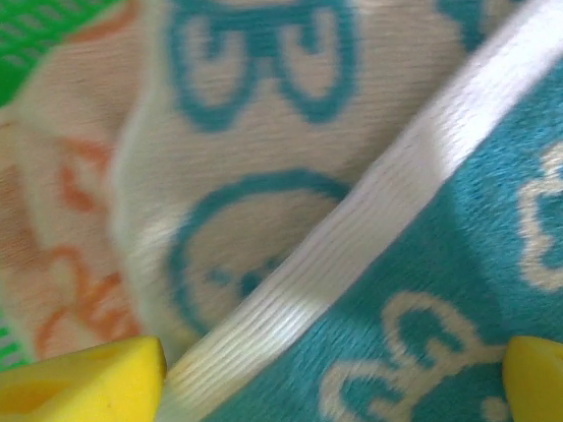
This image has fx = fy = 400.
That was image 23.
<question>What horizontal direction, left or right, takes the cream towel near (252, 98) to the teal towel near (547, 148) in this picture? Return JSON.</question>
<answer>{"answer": "right"}</answer>
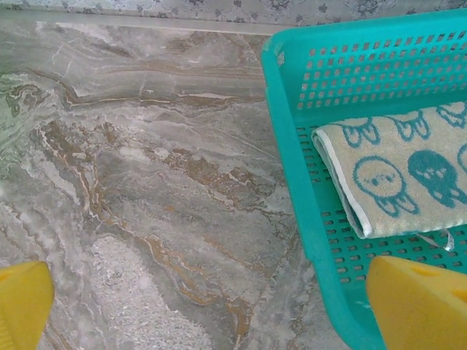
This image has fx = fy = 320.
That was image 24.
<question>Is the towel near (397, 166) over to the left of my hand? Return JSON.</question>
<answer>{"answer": false}</answer>
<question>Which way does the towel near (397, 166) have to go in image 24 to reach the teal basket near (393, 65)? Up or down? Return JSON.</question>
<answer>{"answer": "up"}</answer>
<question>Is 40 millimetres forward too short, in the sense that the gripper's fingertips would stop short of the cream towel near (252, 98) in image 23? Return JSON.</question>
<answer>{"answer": false}</answer>
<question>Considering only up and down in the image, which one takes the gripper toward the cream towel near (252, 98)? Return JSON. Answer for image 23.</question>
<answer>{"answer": "up"}</answer>
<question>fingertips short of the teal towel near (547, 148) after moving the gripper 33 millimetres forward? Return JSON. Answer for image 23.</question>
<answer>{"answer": false}</answer>
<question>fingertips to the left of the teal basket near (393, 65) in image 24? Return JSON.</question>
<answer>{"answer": true}</answer>
